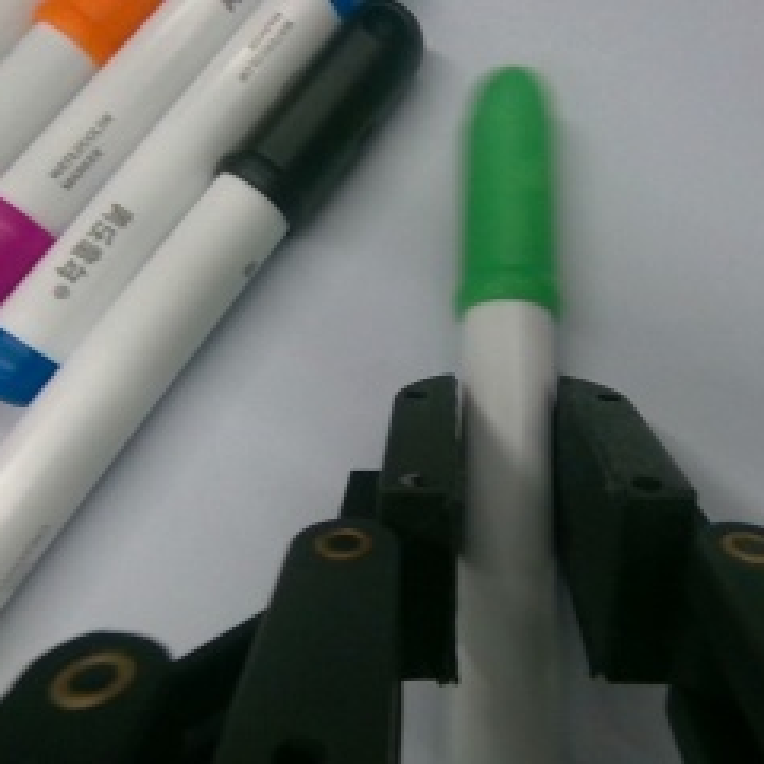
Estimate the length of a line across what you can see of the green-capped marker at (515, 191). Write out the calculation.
Real span ≈ 1.3 cm
Opposite edges: (463, 191), (552, 191)
Span in pixels = 552 − 463 = 89 px
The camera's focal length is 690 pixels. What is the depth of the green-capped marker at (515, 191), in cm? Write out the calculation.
Depth = focal length × real span / span in pixels = 690 × 1.3 / 89 = 10.1 cm
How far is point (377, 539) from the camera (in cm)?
6.8
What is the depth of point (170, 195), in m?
0.117
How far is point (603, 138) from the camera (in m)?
0.132
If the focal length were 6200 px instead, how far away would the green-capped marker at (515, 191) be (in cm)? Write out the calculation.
Depth = focal length × real span / span in pixels = 6200 × 1.3 / 89 = 90.6 cm
